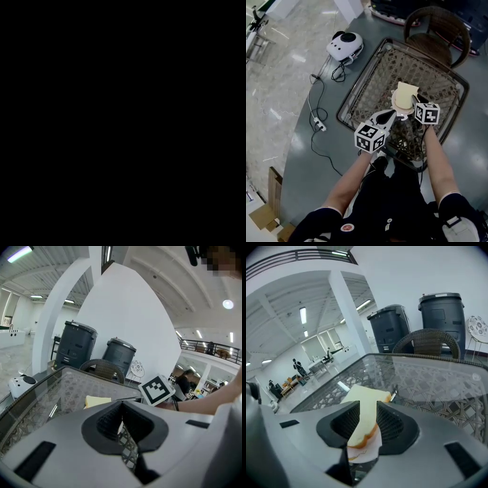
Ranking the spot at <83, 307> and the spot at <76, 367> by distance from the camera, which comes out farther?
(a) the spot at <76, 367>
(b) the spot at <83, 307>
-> (b) the spot at <83, 307>
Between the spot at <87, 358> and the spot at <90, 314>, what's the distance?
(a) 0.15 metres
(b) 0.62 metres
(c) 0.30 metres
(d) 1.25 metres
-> (d) 1.25 metres
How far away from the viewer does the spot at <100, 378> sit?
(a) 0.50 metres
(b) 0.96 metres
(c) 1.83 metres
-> (a) 0.50 metres
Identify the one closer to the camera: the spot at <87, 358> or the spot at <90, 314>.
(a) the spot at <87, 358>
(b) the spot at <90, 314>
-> (a) the spot at <87, 358>
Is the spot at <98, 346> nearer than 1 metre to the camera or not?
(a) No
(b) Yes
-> (a) No
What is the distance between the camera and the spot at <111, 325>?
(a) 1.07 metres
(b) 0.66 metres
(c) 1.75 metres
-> (c) 1.75 metres
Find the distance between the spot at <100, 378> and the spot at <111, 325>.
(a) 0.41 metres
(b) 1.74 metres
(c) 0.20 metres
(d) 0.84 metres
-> (b) 1.74 metres
